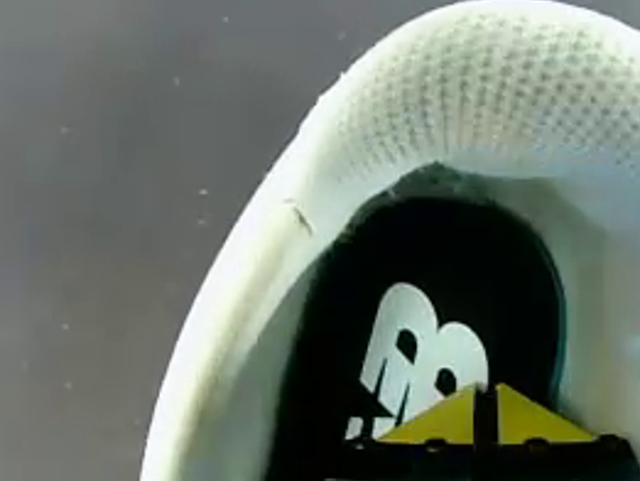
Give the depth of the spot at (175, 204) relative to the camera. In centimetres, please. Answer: 15.7 centimetres from the camera.
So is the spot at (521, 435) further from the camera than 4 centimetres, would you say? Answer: Yes.
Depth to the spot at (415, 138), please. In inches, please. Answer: That's 2.7 inches.
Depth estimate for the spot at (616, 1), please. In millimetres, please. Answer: About 155 millimetres from the camera.
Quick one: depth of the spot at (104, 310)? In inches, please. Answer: Depth: 6.1 inches.
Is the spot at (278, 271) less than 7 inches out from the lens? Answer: Yes.
